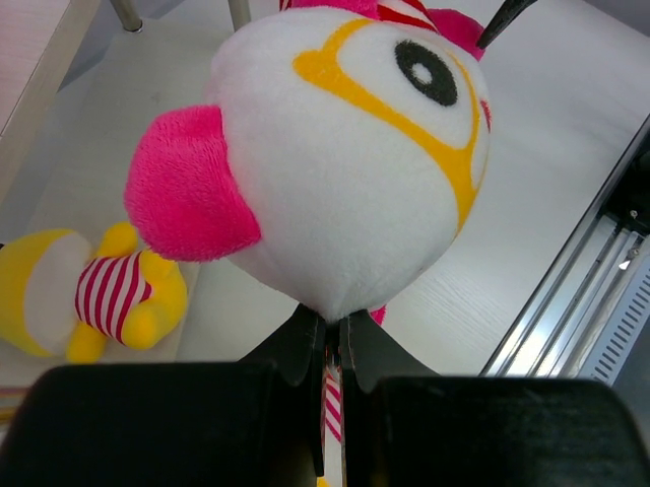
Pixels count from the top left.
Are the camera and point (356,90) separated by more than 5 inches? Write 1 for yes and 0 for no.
0

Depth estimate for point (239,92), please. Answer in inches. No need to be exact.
4

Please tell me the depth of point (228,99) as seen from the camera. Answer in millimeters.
102

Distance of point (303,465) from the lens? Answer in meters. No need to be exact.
0.06

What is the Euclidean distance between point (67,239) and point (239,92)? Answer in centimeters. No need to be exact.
36

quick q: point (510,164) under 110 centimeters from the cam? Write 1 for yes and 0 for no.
1

